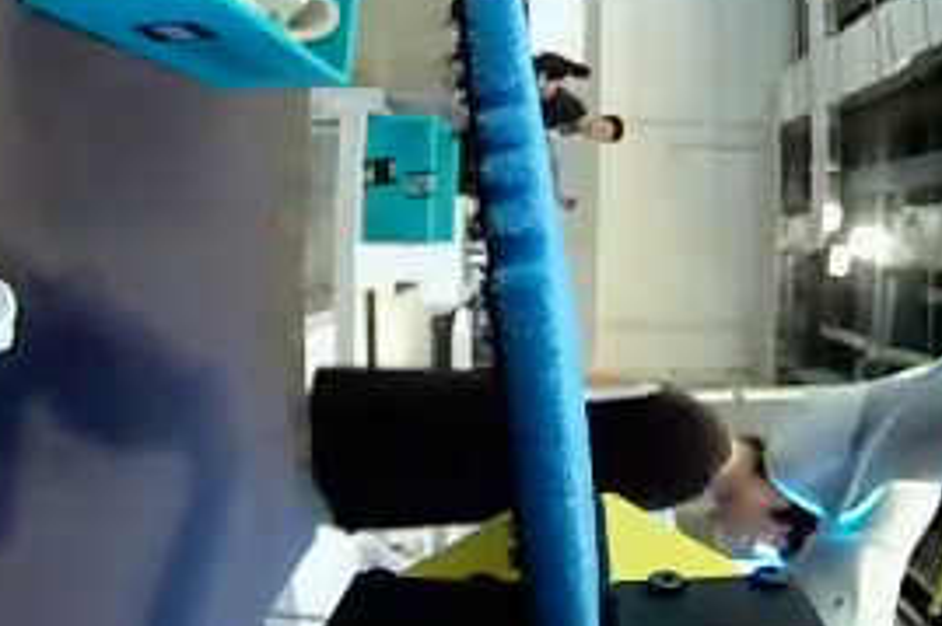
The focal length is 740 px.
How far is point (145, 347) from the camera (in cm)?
54.6
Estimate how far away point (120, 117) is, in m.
0.501
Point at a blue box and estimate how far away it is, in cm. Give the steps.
Position in the image: (407, 148)
Edges: (409, 117), (409, 243)
Apparent size = 243 − 117 = 126 px
True size ≈ 27.5 cm
Distance = focal length × true size ÷ apparent size = 740 × 27.5 ÷ 126 = 161.5 cm
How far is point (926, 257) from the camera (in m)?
7.327
